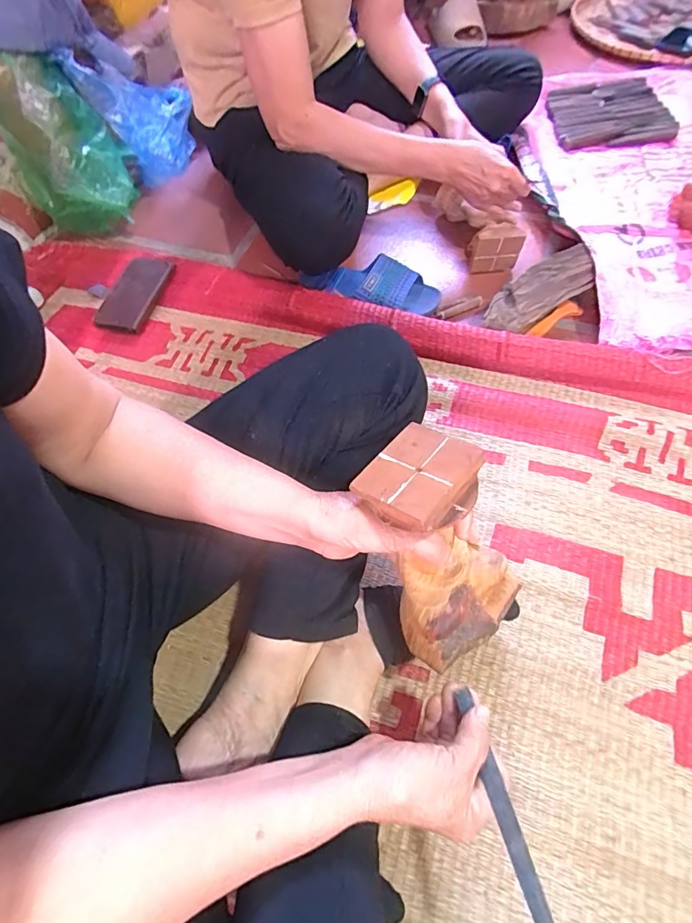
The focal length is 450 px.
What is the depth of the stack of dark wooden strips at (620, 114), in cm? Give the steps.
Edges: (552, 123), (668, 110)
Real size ≈ 24.1 cm
Apparent size = √((668 − 552)² + (123 − 110)²) = 117 px
Depth = focal length × real size / apparent size = 450 × 24.1 / 117 = 92.7 cm
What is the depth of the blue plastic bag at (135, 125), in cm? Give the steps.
Edges: (61, 49), (160, 184)
Real size ≈ 29.2 cm
Apparent size = √((160 − 61)² + (184 − 49)²) = 167 px
Depth = focal length × real size / apparent size = 450 × 29.2 / 167 = 78.7 cm
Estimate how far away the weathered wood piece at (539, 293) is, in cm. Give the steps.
Edges: (485, 327), (591, 255)
Real size ≈ 18.5 cm
Apparent size = √((591 − 485)² + (327 − 255)²) = 128 px
Depth = focal length × real size / apparent size = 450 × 18.5 / 128 = 65.0 cm
